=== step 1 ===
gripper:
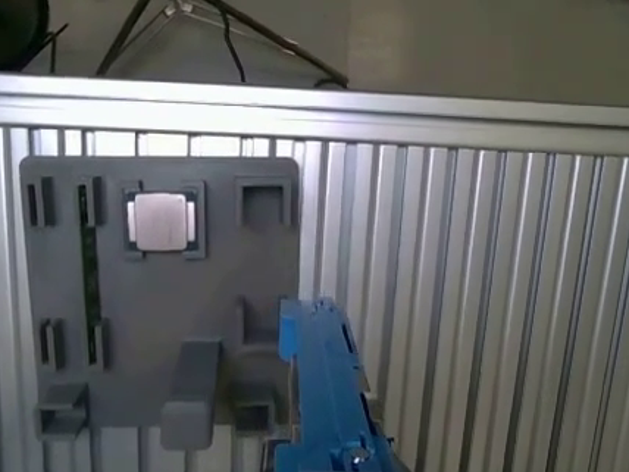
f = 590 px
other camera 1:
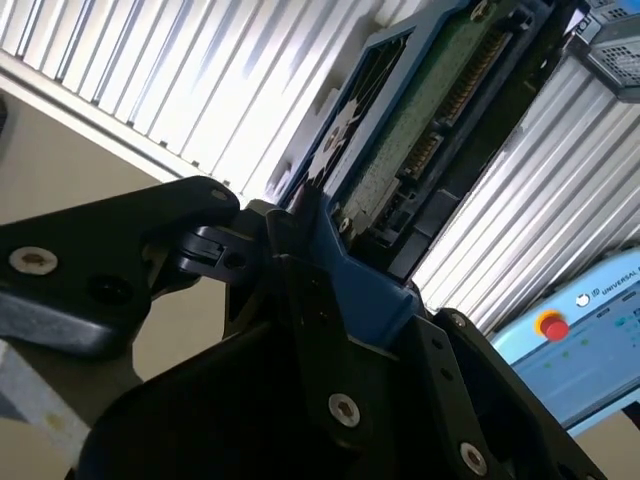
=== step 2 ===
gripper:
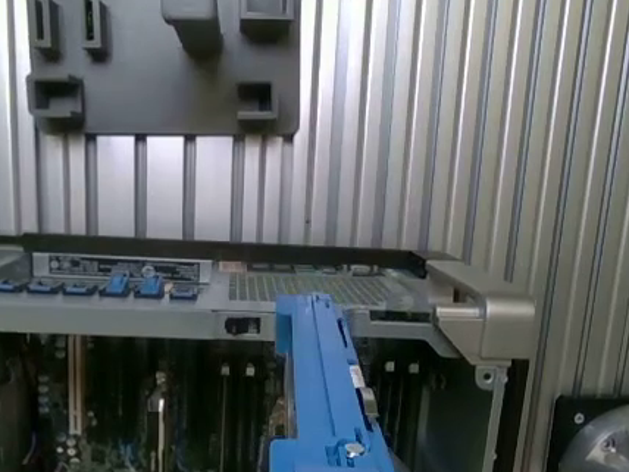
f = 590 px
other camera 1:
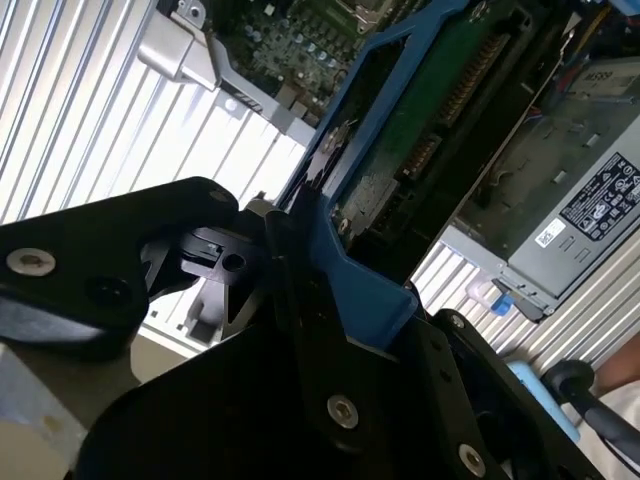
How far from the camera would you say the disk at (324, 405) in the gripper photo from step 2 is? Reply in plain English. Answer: The z-distance from the camera to the disk at (324, 405) in the gripper photo from step 2 is 0.152 m.
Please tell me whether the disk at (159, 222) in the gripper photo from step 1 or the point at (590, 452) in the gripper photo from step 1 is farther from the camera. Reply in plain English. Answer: Between the disk at (159, 222) in the gripper photo from step 1 and the point at (590, 452) in the gripper photo from step 1, the greater distance from the camera belongs to the point at (590, 452) in the gripper photo from step 1.
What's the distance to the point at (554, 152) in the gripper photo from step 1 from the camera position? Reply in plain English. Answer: The point at (554, 152) in the gripper photo from step 1 is at a depth of 0.484 m.
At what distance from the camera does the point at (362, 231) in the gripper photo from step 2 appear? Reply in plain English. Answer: The point at (362, 231) in the gripper photo from step 2 has a depth from the camera of 0.495 m.
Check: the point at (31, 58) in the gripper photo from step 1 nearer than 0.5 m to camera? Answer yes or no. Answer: no
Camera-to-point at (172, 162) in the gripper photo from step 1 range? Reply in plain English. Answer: The scene depth at the point at (172, 162) in the gripper photo from step 1 is 0.432 m.
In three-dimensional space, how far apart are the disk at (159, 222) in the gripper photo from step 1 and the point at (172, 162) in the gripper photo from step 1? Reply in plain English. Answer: The point at (172, 162) in the gripper photo from step 1 lies at a distance from the disk at (159, 222) in the gripper photo from step 1 of about 0.046 m.
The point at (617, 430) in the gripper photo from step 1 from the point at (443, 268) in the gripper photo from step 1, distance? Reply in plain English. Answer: A string stretched from the point at (617, 430) in the gripper photo from step 1 to the point at (443, 268) in the gripper photo from step 1 would measure 0.224 m.
